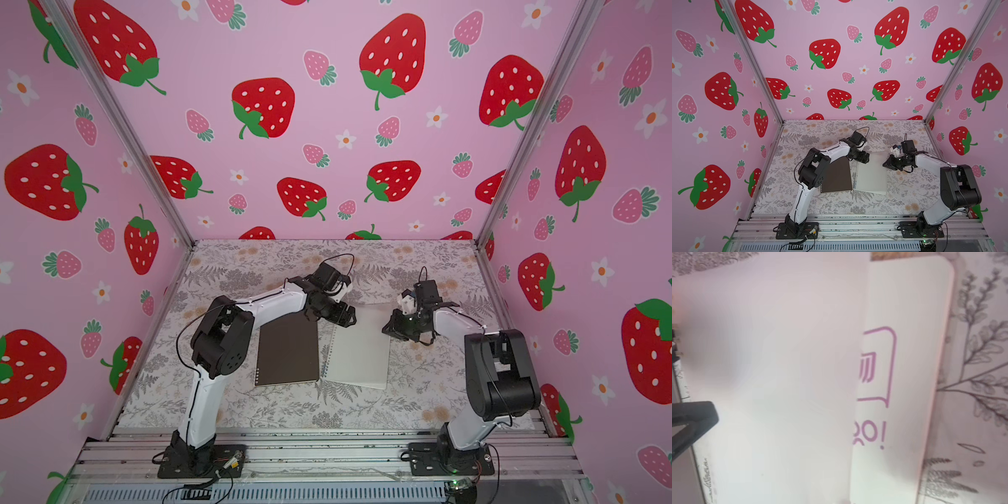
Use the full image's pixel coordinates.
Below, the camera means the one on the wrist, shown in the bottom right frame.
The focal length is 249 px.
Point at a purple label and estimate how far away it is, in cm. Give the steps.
Position in the image: (876, 367)
Edges: (860, 364), (893, 367)
Size in the image = √((893 − 860)² + (367 − 364)²) = 33 px
Actual size ≈ 1.6 cm
Distance from the camera = focal length × actual size ÷ size in the image = 249 × 1.6 ÷ 33 = 12.1 cm
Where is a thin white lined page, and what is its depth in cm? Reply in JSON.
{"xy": [776, 359], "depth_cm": 15.4}
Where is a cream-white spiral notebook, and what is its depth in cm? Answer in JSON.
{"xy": [928, 340], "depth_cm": 10.0}
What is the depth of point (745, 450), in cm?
19.6
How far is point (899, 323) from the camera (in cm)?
10.5
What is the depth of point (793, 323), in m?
0.140
